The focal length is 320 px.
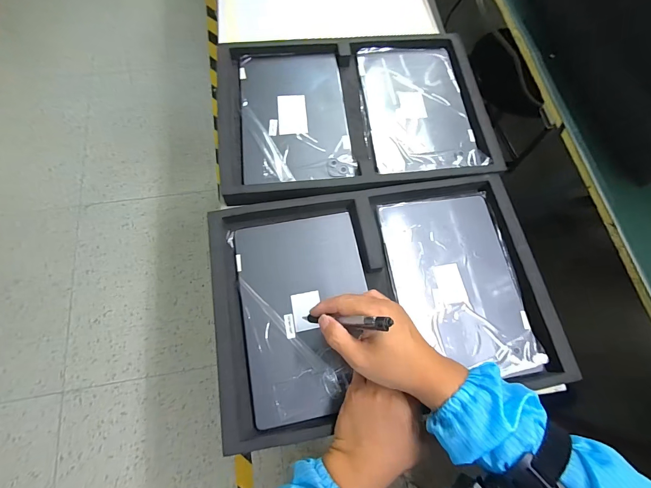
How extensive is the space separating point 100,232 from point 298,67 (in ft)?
2.957

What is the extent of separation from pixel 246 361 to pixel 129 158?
1.074m

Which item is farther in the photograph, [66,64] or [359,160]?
[66,64]

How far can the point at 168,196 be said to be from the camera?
113.5cm

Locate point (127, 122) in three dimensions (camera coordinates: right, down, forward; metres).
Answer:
(-0.751, -0.462, 1.211)

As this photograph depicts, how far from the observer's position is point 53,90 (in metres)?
1.247

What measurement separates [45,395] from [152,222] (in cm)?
56.3

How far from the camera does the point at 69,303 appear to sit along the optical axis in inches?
38.35

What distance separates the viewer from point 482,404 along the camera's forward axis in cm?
28.4

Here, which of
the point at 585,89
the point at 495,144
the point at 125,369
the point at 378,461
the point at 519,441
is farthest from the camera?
the point at 125,369

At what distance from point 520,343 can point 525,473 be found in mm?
188

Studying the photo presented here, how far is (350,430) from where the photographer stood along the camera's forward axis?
336mm

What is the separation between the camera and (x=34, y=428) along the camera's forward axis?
2.798 ft

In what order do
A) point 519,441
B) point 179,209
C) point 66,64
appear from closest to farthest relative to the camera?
1. point 519,441
2. point 179,209
3. point 66,64

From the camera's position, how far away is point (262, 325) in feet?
1.336

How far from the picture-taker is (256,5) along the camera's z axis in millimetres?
627

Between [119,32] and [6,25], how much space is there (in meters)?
0.430

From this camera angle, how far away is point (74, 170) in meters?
1.131

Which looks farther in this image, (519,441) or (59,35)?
(59,35)

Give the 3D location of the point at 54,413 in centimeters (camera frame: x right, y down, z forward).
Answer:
(-73.3, 46.0, 86.4)

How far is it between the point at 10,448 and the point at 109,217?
0.672 m

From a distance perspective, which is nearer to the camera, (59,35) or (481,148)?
(481,148)

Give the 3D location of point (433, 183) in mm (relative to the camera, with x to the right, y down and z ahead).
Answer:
(168, -94, 500)
